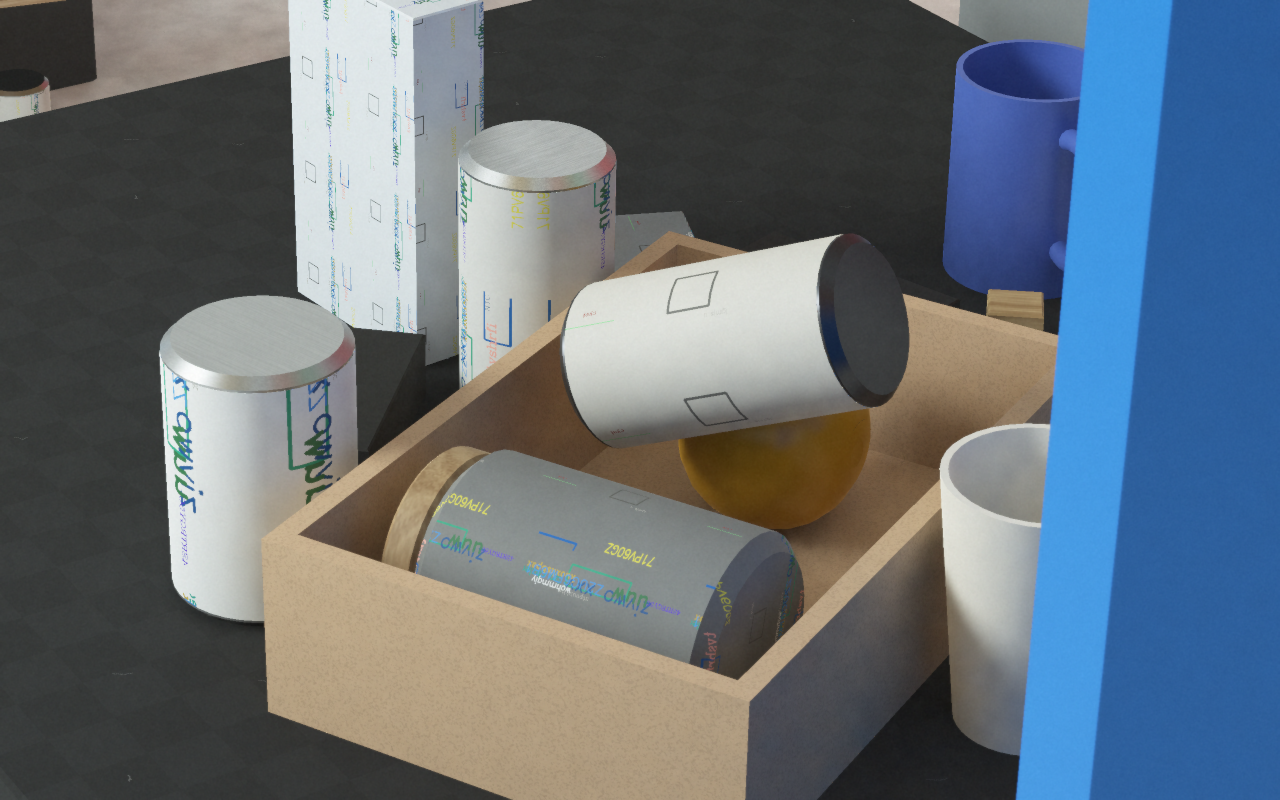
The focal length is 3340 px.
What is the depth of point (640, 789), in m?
1.162
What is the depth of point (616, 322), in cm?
127.4
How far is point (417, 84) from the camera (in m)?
1.413
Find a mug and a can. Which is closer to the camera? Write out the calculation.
Mug: pixel (1012, 165), depth ≈ 151.9 cm
Can: pixel (529, 231), depth ≈ 137.6 cm
Compare the depths: 137.6 < 151.9
Closer: can
